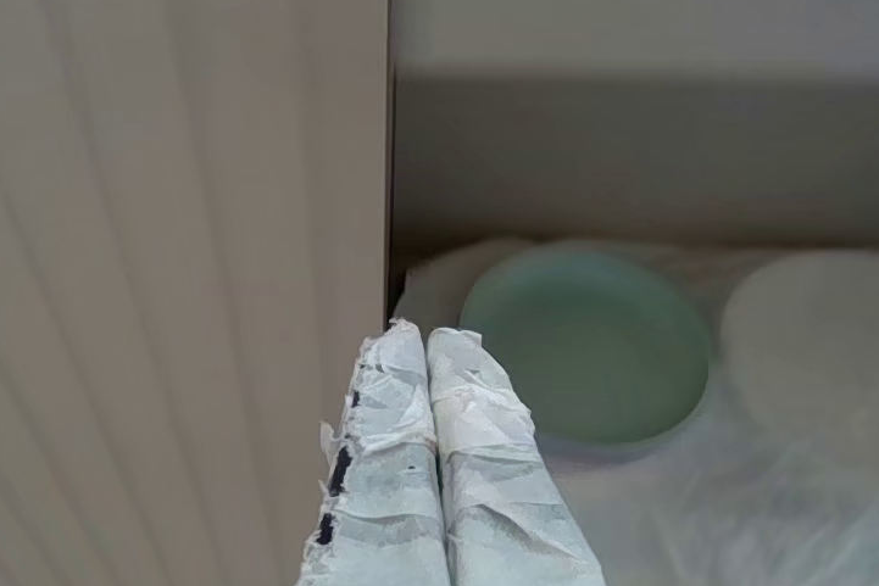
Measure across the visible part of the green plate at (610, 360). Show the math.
Real span ≈ 18.8 cm
Opposite edges: (531, 251), (664, 434)
Apparent span = √((664 − 531)² + (434 − 251)²) = 226 px
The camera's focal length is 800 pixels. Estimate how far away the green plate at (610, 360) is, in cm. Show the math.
Distance = focal length × real span ÷ apparent span = 800 × 18.8 ÷ 226 = 66.5 cm
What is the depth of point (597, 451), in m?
0.574
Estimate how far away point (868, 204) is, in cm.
73.1
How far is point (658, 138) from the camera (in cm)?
69.8
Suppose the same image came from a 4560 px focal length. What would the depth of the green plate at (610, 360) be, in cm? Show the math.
Distance = focal length × real span ÷ apparent span = 4560 × 18.8 ÷ 226 = 379.3 cm
